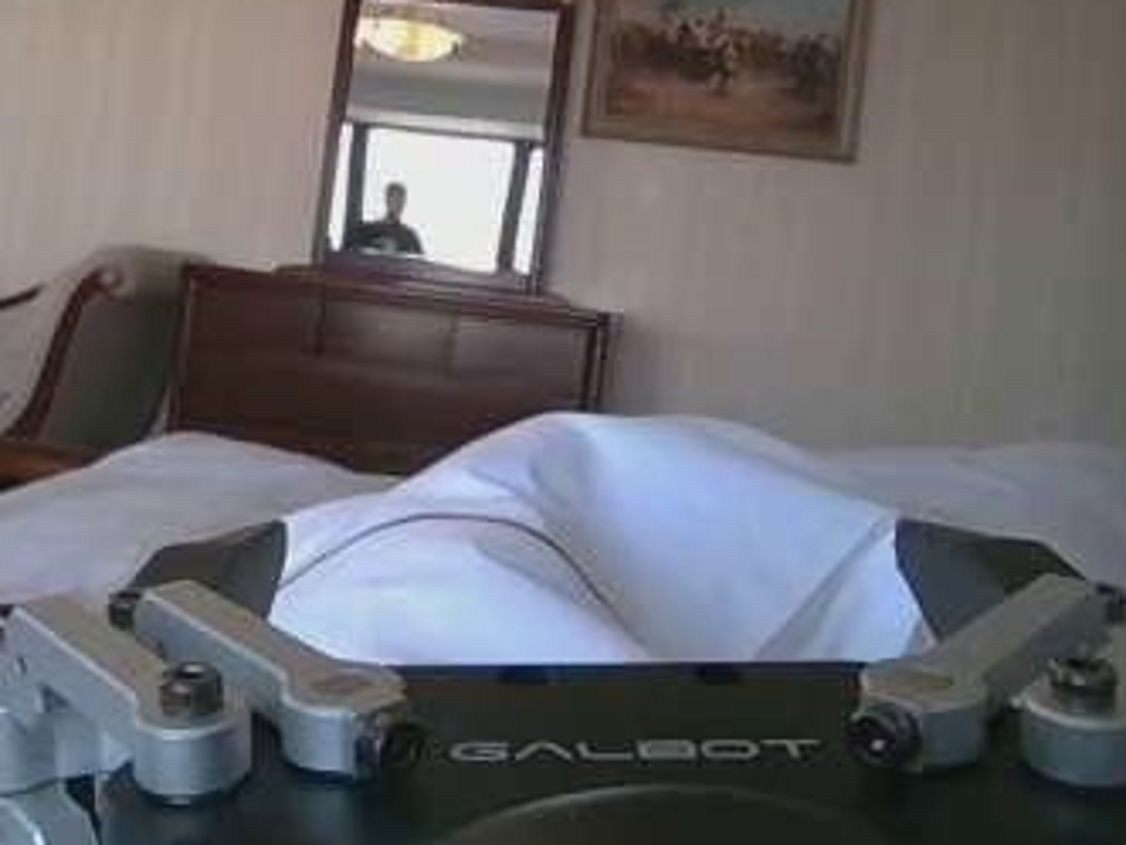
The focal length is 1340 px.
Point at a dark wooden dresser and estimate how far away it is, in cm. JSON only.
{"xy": [361, 374], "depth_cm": 341.1}
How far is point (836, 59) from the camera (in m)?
3.755
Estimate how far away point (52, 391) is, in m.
3.264
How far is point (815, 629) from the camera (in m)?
0.572
